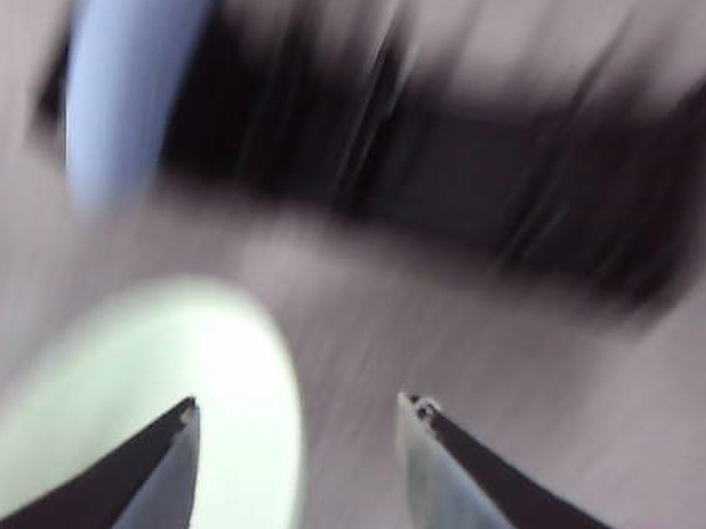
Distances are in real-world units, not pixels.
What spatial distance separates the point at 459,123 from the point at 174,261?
0.215 meters

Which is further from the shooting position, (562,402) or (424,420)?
(562,402)

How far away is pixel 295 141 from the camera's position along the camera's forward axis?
46.4 cm

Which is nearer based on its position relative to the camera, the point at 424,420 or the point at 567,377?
the point at 424,420

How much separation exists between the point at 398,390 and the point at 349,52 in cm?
23.5

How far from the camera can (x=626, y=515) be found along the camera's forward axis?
1.224 feet

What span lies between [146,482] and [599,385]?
34.5cm

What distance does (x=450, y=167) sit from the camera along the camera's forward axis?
1.440ft

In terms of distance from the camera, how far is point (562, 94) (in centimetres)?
44.0

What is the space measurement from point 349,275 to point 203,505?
0.167 m

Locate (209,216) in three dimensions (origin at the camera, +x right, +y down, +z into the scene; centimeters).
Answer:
(-10.1, -3.4, 48.3)

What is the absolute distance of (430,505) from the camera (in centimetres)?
11.3

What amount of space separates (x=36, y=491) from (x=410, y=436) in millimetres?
393

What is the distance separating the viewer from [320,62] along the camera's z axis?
0.467 meters

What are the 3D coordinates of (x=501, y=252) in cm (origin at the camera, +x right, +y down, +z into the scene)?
(8.5, -0.7, 40.5)

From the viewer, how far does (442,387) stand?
0.414m

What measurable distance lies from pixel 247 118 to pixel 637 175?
0.247 m

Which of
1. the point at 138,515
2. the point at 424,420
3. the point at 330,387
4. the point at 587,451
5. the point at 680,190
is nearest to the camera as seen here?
the point at 138,515

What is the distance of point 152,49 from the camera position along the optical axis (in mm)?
339

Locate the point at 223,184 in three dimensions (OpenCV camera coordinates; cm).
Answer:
(-8.7, -5.4, 46.2)

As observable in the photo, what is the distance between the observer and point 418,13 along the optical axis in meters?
0.484

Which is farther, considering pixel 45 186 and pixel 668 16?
pixel 45 186

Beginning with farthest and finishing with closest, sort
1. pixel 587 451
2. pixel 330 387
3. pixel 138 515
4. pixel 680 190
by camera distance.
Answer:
pixel 330 387 > pixel 587 451 > pixel 680 190 > pixel 138 515
